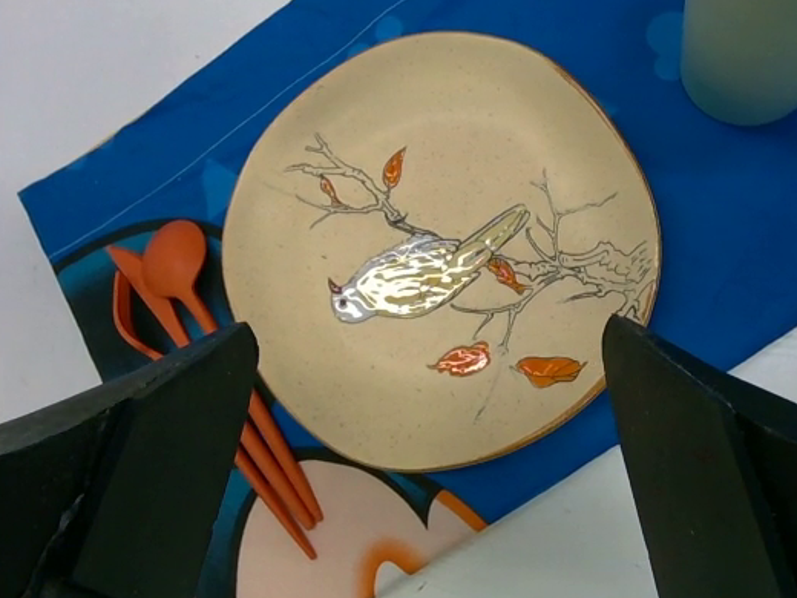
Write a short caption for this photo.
A beige plate painted with a bird and branches sits on a blue patterned cloth beside orange utensils.
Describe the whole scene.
A beige plate decorated with a bird, bare branches and orange leaves lies on a blue patterned cloth over a white surface. Orange utensils, including a spoon, are to the left of the plate, and part of a pale greenish container shows at the top right. Two dark gripper jaws reach in from the lower left and lower right.
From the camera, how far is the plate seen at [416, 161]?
around 29.8cm
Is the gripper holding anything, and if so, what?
Nothing visible between its jaws
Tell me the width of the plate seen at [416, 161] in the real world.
around 19.2cm
